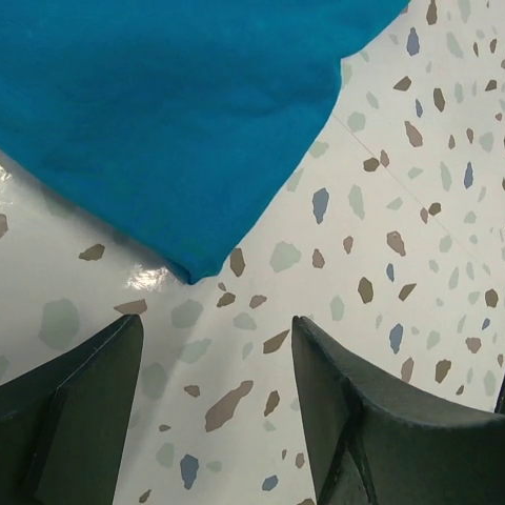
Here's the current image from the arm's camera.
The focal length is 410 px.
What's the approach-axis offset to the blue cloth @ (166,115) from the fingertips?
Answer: 0.079 metres
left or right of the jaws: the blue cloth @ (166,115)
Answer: Left
